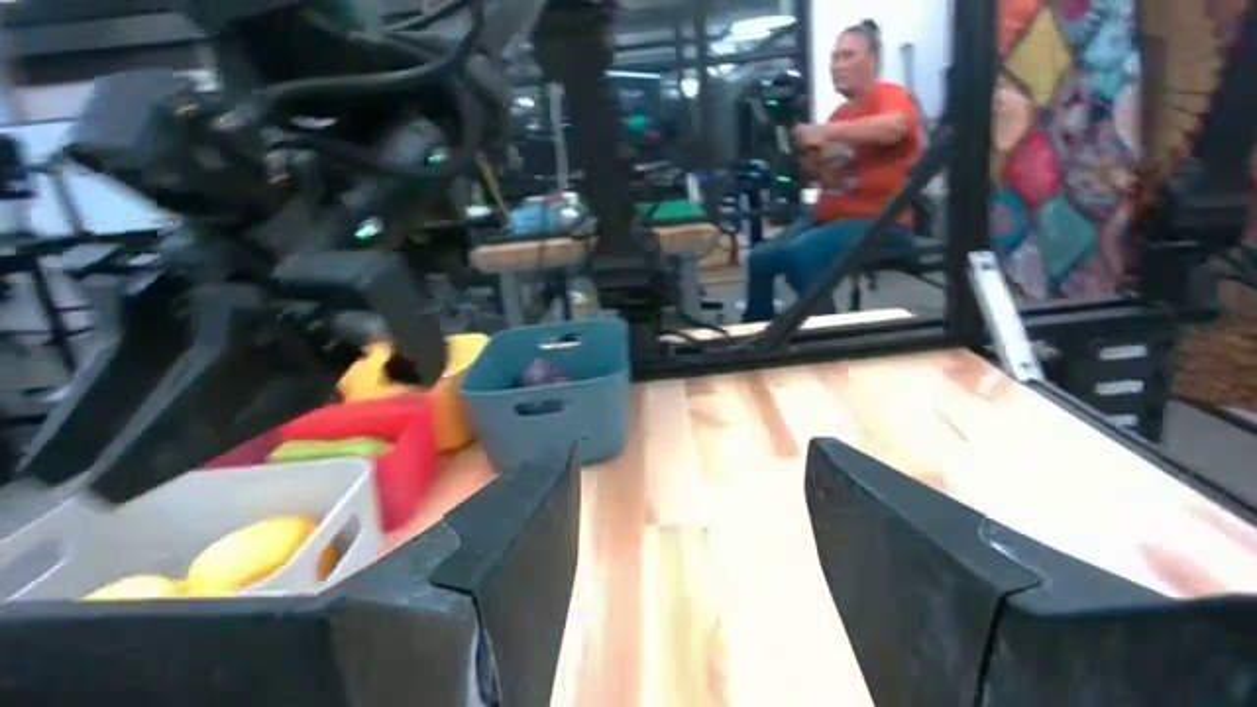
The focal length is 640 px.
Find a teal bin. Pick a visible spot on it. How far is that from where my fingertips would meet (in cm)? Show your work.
Where the fingertips would meet: at (693, 470), depth ≈ 11.0 cm
Teal bin: at (531, 421), depth ≈ 51.9 cm
Forward = object depth - fingertip depth = 51.9 - 11.0 = 40.9 cm
Right of the fingertips ≈ -9.4 cm
Down from the fingertips ≈ 3.1 cm
Distance = √(forward² + right² + down²) = √(40.9² + (-9.4)² + 3.1²) = 42.1 cm
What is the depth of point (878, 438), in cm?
52.9
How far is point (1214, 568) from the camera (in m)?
0.341
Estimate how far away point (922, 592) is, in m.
0.071
